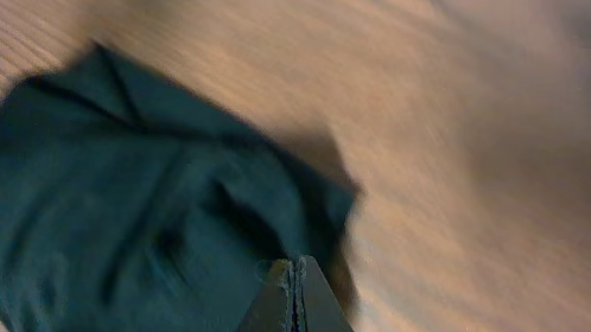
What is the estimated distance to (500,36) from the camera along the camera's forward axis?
25.2 cm

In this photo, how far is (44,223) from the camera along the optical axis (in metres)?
0.260

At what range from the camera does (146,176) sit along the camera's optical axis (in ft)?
0.875

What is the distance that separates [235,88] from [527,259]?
22.0 centimetres

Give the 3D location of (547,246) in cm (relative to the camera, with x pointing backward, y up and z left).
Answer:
(-22.2, -4.6, -14.4)

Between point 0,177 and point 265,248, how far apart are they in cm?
20.5

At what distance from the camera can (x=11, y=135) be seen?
0.959 ft

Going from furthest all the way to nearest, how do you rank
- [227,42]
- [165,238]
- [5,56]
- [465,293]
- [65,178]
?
[5,56]
[227,42]
[65,178]
[165,238]
[465,293]

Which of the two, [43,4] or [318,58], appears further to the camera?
[43,4]

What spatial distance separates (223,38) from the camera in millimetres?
299

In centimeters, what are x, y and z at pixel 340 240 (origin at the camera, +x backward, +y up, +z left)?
(-24.7, -4.7, -2.8)

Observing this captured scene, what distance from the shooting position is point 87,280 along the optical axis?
247mm

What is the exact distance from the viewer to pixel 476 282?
0.226m

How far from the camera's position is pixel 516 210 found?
22.9 cm

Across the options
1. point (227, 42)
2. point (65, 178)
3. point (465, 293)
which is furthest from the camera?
point (227, 42)

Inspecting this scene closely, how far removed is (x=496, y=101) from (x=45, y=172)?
1.022 ft

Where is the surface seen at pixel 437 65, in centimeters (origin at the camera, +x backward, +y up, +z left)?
(-25.8, 6.8, -9.6)

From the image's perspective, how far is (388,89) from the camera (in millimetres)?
261

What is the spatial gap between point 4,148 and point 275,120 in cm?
20.9

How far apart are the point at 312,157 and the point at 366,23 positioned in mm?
106

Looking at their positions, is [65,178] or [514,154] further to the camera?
[65,178]

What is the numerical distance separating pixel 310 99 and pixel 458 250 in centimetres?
13.7
